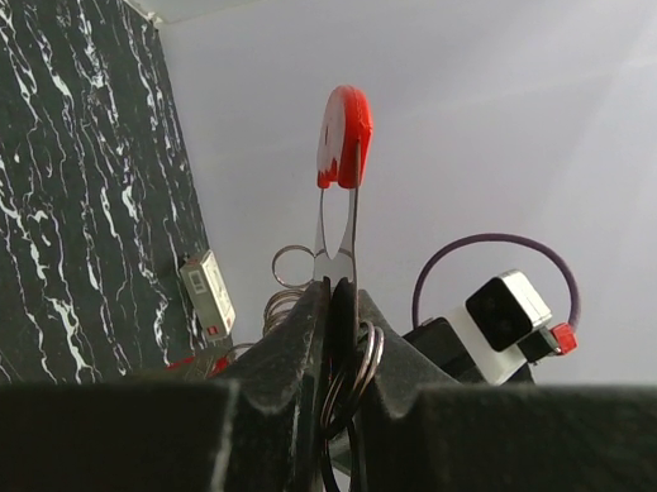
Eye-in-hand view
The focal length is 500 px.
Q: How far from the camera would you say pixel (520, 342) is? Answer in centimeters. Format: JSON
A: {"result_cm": 32.2}
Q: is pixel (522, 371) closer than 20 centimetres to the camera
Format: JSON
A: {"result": false}
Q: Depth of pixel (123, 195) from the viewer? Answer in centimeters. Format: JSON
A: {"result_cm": 55.7}
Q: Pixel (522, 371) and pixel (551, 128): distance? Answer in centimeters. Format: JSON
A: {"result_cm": 56.4}
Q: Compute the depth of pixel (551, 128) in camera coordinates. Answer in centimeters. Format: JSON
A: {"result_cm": 78.7}
